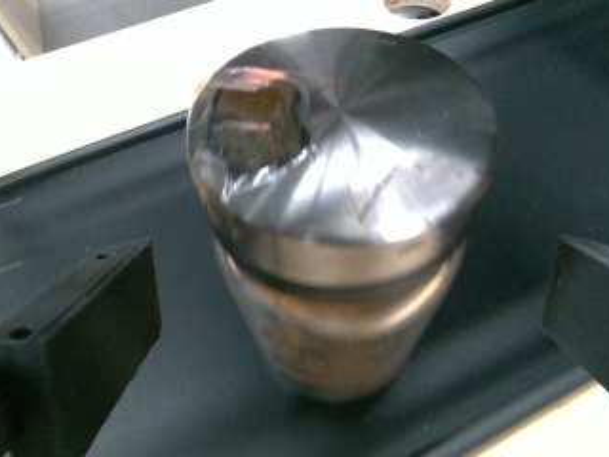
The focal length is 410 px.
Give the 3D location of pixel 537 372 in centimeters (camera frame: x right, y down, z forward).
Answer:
(9.2, 5.7, 16.1)

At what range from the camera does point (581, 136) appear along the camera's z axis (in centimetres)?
22.0

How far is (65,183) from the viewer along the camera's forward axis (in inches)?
9.41

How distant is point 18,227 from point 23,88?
0.437ft

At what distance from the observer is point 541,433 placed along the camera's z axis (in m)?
0.155

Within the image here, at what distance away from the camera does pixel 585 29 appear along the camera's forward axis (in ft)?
0.882

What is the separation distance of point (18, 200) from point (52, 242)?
0.131ft

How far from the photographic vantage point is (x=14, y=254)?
0.216 metres

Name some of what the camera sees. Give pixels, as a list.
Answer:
- brushed metal lid (341, 191)

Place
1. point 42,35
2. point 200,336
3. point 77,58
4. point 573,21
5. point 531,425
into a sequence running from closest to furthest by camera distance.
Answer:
1. point 531,425
2. point 200,336
3. point 573,21
4. point 77,58
5. point 42,35

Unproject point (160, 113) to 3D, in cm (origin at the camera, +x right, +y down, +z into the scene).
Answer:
(-9.4, -7.6, 27.1)

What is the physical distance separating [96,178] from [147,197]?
0.037 metres

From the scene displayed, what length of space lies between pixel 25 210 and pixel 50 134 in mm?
65

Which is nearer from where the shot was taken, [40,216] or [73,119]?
[40,216]

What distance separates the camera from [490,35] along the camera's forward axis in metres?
0.273

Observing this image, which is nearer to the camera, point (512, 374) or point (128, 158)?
point (512, 374)

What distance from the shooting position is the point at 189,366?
18.1 centimetres

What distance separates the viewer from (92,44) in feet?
1.062
